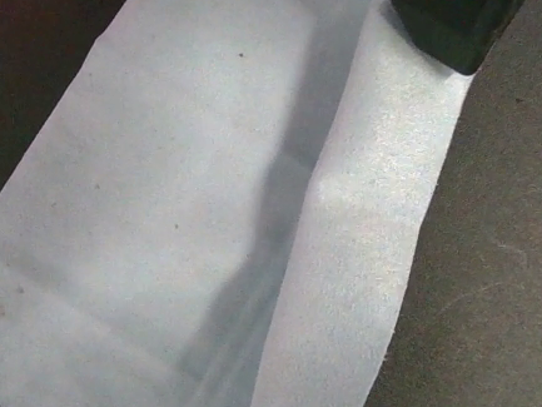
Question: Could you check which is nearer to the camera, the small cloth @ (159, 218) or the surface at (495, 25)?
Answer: The surface at (495, 25)

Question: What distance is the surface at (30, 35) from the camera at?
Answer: 5.0 in

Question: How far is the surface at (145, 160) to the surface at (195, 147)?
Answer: 0.5 in

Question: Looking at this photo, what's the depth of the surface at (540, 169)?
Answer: 4.7 in

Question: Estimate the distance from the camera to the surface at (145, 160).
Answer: 4.9 in

